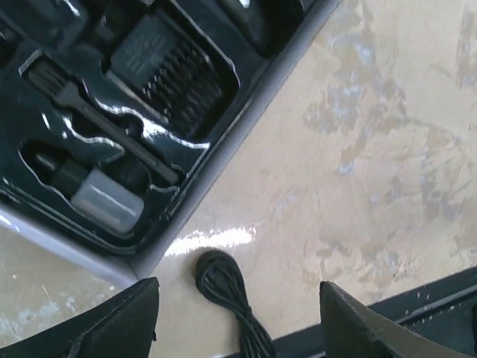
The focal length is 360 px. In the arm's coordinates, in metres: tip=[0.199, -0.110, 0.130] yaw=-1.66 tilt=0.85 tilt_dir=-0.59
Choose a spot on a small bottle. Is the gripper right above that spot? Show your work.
Small bottle: pixel (95, 194)
Where the gripper would land: (162, 241)
Offset right in the image: about -0.047 m
Offset up in the image: about 0.036 m
Image right, in the arm's axes = (cos(yaw), sin(yaw)) = (cos(-1.66), sin(-1.66)) = (-0.089, -0.996)
Image up, in the arm's axes = (-sin(yaw), cos(yaw)) = (0.996, -0.089)
Move = offset right * image right + offset up * image up = -0.047 * (-0.089, -0.996) + 0.036 * (0.996, -0.089) = (0.040, 0.044) m
New position = tip + move = (0.199, -0.110) + (0.040, 0.044) = (0.239, -0.066) m
Distance to move = sqrt(0.040^2 + 0.044^2) = 0.059 m
Lined up (within 0.02 m)? 0.059 >= 0.02, so no
